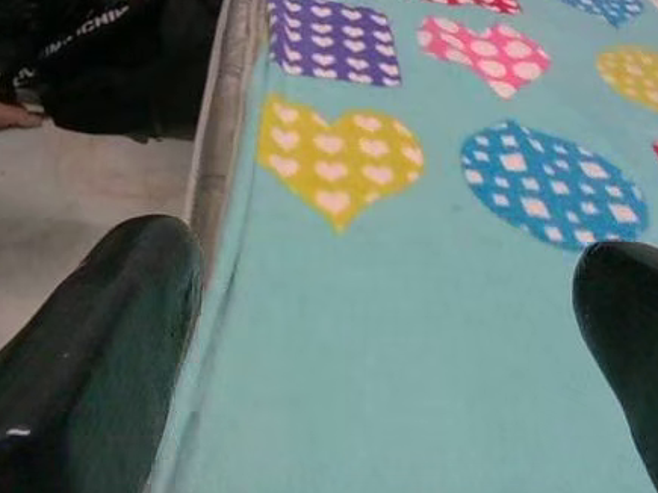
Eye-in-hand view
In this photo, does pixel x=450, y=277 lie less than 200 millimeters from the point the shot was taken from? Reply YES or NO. NO
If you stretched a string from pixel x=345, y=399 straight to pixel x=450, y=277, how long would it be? ~101 millimeters
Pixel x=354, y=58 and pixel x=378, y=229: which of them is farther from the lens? pixel x=354, y=58
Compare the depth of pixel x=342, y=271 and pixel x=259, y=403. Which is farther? pixel x=342, y=271
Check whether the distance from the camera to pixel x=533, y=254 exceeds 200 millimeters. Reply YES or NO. YES
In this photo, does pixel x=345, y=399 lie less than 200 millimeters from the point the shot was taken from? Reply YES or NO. NO
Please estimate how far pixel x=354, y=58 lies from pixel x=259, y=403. ~328 millimeters
